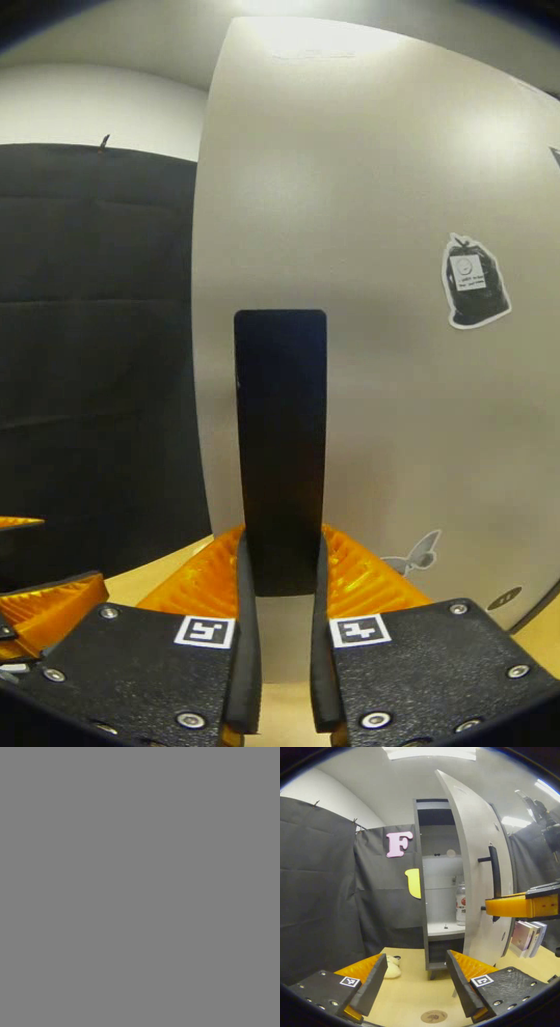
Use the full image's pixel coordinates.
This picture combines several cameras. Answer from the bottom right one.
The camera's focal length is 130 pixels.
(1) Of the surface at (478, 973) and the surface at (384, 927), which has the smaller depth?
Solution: surface at (478, 973)
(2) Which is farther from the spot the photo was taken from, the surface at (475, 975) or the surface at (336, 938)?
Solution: surface at (336, 938)
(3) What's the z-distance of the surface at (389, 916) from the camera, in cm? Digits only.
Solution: 91.8
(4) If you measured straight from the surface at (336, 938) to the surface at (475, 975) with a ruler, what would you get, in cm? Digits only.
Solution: 95.9
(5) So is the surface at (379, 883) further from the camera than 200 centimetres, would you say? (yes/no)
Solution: no
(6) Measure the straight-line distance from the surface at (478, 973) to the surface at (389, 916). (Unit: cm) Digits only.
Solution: 91.1
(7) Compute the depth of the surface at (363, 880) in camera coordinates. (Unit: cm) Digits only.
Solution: 99.2
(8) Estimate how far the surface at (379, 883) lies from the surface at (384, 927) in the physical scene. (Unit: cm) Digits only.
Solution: 41.9
